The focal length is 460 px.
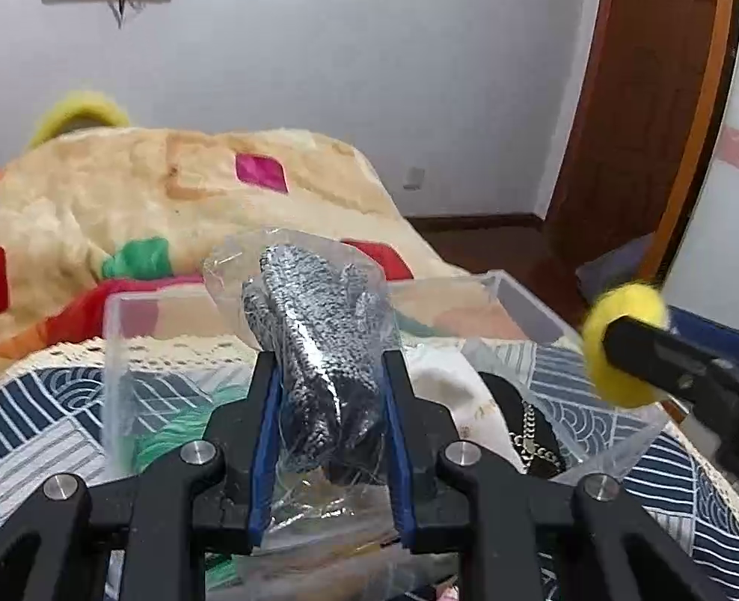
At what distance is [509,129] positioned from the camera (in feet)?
6.436

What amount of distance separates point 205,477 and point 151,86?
1.443 m

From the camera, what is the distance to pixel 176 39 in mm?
1132

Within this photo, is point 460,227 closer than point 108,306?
No

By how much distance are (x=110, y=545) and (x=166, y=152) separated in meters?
0.689

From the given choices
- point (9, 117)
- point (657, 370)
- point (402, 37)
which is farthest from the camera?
point (402, 37)

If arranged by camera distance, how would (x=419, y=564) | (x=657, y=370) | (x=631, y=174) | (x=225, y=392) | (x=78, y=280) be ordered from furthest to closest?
(x=631, y=174)
(x=78, y=280)
(x=225, y=392)
(x=419, y=564)
(x=657, y=370)

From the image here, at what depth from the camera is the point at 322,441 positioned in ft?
0.336

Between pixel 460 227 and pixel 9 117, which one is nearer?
pixel 9 117

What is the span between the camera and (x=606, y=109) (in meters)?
1.814

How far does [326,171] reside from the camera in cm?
77.0

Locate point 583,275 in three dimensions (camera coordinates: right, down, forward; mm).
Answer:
(878, -83, 1746)

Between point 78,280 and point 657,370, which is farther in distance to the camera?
point 78,280

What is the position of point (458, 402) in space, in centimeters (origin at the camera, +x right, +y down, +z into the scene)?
(3.5, 4.0, 17.7)

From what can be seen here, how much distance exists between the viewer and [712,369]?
108 mm

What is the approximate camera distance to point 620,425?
22.2 cm

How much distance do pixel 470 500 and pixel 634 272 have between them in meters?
1.757

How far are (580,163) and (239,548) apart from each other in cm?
232.1

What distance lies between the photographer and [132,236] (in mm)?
520

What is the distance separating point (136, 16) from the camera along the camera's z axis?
1.031 metres

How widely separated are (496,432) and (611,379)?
49 millimetres

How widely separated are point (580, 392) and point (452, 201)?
6.219 ft

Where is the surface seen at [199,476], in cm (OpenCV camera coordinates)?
(-2.9, 3.2, 7.4)
